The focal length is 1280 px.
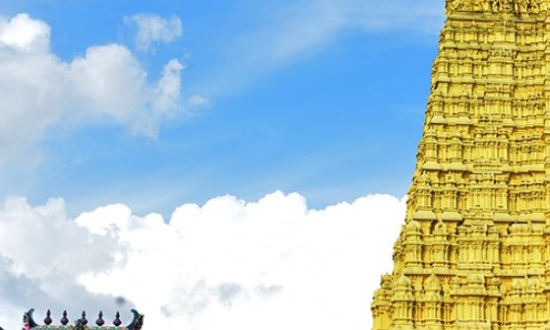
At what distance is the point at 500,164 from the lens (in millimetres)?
65544

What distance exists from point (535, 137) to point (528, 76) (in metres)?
3.78

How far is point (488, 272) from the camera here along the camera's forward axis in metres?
63.0

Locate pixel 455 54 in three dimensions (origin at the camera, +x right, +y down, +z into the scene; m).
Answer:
(9.60, -5.89, 67.83)

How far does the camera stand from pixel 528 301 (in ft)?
204

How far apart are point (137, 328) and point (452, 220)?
1764 centimetres

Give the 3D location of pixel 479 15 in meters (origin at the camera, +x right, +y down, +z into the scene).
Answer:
(11.10, -8.13, 68.95)

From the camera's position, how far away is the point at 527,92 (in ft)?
221

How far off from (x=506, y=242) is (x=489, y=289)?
2.73 meters

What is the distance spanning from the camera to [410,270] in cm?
6258

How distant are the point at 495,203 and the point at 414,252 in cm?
522

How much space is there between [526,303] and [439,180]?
778cm

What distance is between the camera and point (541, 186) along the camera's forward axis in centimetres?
6473

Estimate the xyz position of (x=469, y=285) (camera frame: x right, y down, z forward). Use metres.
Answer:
(9.55, 5.89, 62.28)

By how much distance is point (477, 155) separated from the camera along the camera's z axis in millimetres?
65741

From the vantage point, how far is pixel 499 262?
209 feet

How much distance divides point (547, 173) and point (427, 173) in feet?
20.0

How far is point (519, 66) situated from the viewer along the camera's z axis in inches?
2677
